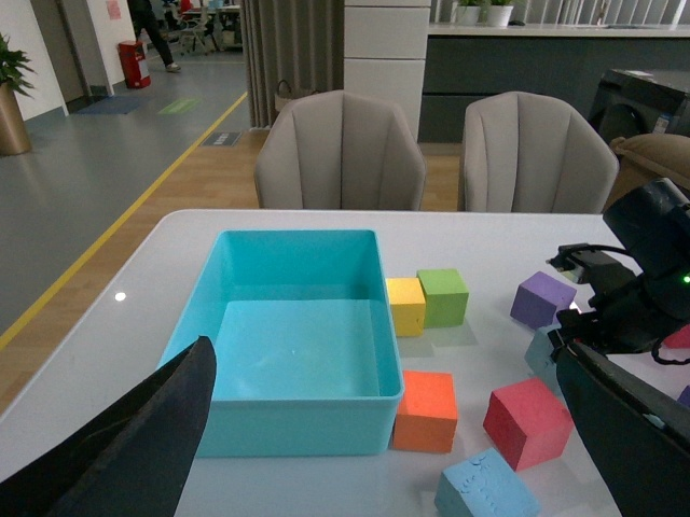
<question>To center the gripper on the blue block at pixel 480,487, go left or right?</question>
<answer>right</answer>
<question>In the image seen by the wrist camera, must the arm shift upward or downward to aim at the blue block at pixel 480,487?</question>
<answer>Down in the wrist-cam view.</answer>
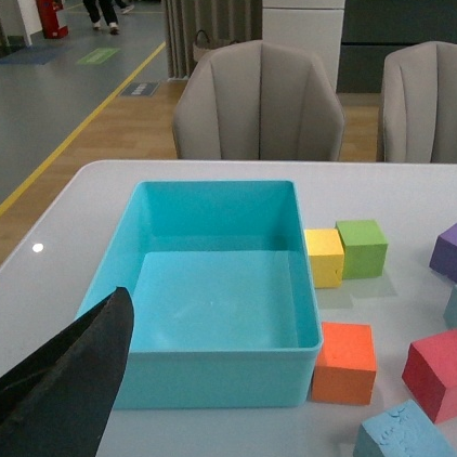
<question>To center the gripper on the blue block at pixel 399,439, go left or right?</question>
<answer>right</answer>
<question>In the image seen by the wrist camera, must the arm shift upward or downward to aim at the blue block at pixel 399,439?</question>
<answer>Down in the wrist-cam view.</answer>
